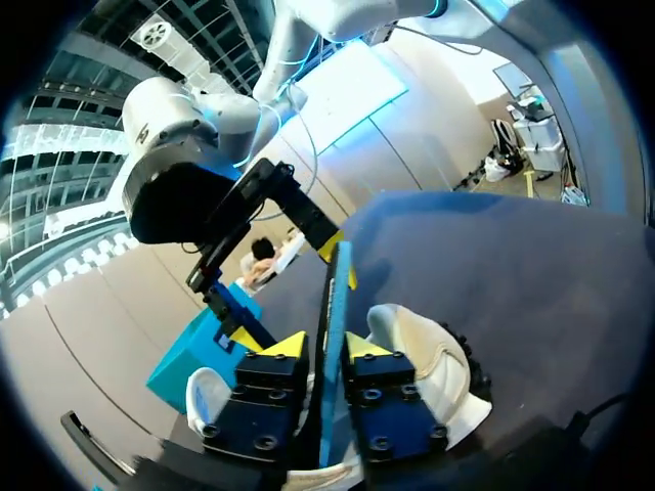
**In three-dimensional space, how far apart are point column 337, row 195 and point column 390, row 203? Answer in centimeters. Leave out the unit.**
155.4

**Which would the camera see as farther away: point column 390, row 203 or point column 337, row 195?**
point column 337, row 195

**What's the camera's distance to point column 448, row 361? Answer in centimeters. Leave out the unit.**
8.9

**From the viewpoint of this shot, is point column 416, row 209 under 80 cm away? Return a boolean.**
true

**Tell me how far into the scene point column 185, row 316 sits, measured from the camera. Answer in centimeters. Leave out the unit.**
192.1

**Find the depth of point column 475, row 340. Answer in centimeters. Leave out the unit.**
15.7

